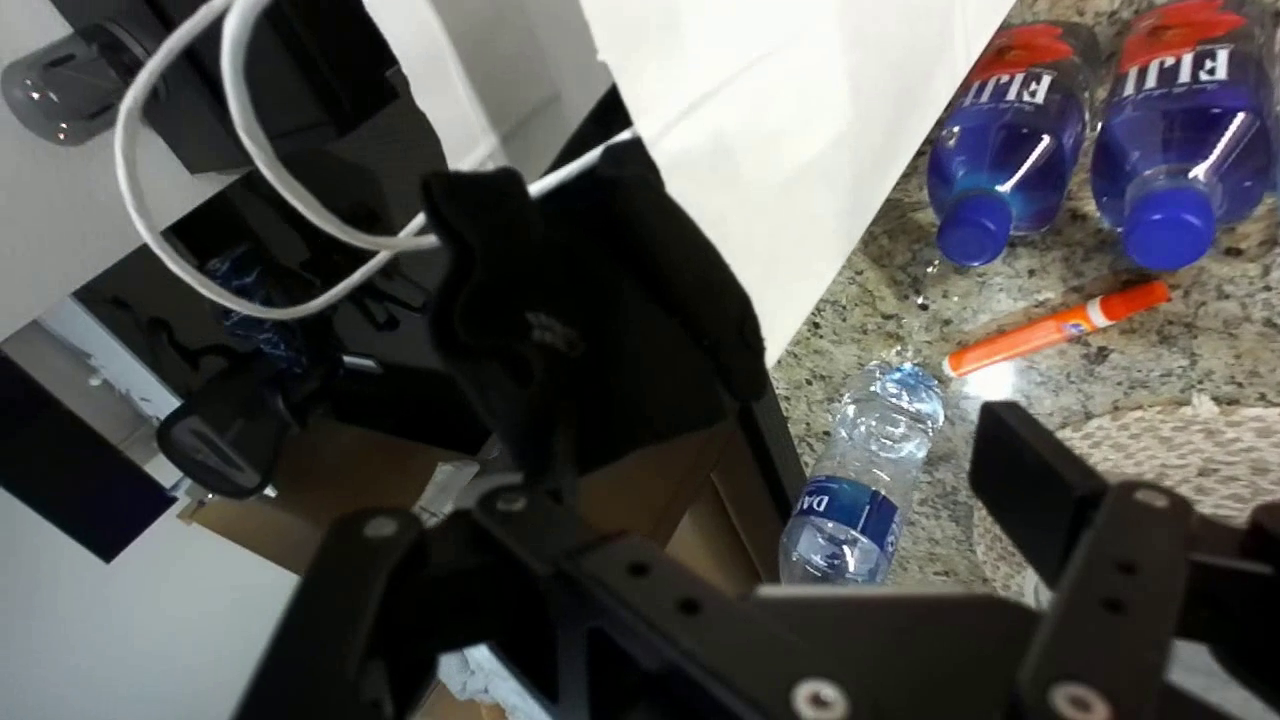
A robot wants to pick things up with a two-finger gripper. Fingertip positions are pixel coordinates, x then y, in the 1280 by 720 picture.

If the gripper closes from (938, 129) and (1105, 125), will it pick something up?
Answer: No

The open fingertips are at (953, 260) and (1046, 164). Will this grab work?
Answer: Yes

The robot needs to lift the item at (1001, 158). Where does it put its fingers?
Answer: [[901, 202], [1068, 225]]

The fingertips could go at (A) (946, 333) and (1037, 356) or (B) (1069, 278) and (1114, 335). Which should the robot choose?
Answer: B

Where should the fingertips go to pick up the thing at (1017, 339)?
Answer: [[1022, 302], [1061, 348]]

